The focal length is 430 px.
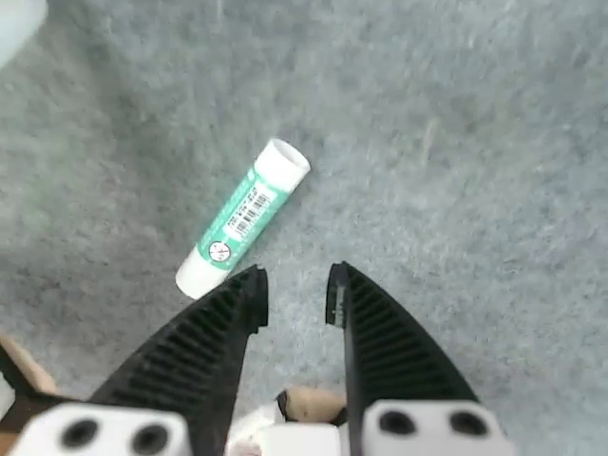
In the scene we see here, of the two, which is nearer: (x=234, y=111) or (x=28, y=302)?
(x=234, y=111)

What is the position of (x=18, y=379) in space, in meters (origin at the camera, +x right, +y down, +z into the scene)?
(-0.166, 0.092, 0.254)

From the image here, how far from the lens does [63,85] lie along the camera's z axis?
17.1 cm

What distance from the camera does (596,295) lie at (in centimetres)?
20.7

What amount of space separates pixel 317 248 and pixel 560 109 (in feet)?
0.37

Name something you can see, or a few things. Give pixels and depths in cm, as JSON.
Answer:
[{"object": "glue stick", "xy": [244, 217], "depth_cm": 17.9}]

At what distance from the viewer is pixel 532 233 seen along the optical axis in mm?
193

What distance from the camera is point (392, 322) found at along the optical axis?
0.345 ft

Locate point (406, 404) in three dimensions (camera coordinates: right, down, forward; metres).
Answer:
(0.020, 0.033, 0.080)

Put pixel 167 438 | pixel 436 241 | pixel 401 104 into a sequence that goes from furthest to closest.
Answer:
pixel 436 241, pixel 401 104, pixel 167 438

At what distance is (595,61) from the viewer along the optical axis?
6.21 inches

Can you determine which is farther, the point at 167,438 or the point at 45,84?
the point at 45,84

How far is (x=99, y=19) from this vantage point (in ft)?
0.52

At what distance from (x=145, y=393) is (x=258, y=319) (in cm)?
4.5

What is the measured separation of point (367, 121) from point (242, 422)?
19.1cm

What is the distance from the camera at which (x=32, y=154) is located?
186mm

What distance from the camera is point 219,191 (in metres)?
0.19

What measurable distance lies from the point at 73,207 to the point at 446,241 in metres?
0.17
